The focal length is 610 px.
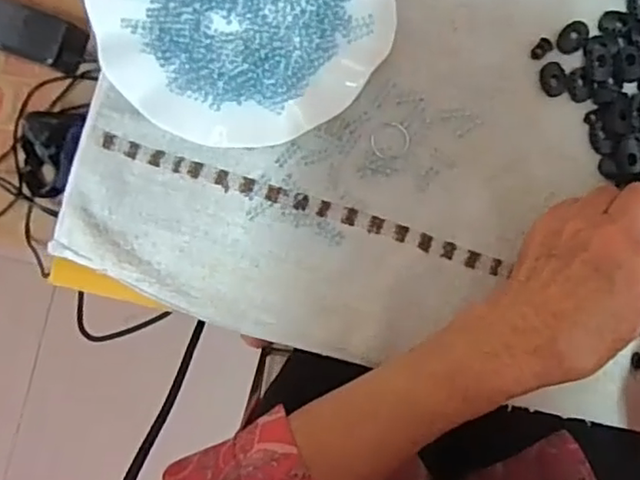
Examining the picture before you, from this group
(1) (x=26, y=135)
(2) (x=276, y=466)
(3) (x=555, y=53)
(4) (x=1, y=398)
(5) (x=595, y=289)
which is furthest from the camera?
(4) (x=1, y=398)

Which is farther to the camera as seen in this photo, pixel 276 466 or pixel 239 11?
pixel 239 11

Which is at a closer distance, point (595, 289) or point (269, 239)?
point (595, 289)

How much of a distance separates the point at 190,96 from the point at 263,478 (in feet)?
0.75

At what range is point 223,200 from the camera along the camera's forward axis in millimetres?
408

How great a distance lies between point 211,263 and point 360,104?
0.463 ft

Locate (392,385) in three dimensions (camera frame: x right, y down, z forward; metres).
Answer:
(0.041, 0.078, 0.331)

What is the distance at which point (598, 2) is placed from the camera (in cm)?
37.2

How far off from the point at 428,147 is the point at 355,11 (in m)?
0.10

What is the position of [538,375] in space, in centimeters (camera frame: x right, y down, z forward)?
(11.4, 7.0, 30.9)

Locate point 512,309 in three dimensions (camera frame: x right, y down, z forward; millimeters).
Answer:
(105, 37, 322)

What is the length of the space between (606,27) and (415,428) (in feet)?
0.91

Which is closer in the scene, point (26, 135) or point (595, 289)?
point (595, 289)

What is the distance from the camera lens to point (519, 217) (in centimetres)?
38.4

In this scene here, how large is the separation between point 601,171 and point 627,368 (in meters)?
0.13

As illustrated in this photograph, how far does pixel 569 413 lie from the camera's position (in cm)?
38.4

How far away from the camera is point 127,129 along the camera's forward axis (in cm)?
41.0

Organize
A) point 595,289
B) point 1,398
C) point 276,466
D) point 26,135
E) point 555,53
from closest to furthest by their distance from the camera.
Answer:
point 595,289
point 276,466
point 555,53
point 26,135
point 1,398

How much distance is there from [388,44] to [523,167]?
0.387 ft

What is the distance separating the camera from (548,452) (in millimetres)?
428

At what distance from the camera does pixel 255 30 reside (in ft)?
1.30

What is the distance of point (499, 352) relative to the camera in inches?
12.29

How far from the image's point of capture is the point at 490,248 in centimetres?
38.7
